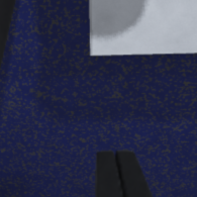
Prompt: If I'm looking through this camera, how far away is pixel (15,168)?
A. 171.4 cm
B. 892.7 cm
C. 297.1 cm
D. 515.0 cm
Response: A

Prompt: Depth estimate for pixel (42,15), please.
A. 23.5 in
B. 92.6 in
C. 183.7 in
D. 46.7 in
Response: D

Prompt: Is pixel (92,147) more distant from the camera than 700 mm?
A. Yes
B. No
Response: A

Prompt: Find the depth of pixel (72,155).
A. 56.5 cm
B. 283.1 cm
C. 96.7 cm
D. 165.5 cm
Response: D

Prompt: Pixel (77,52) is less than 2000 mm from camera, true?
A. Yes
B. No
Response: A

